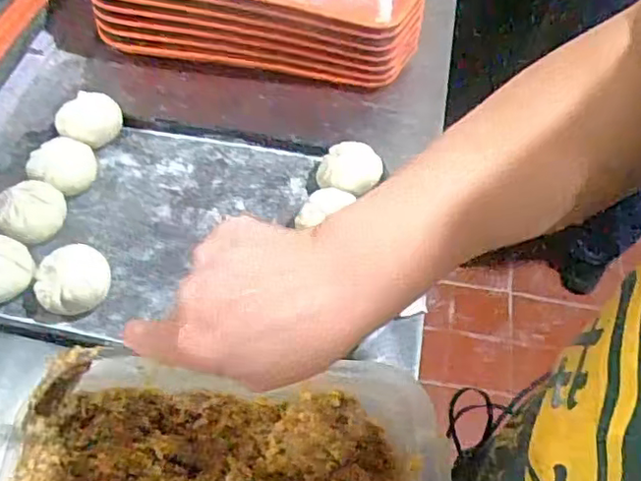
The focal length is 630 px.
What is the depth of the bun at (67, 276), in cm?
59.8
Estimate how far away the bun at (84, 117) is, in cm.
72.8
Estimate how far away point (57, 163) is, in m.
0.665
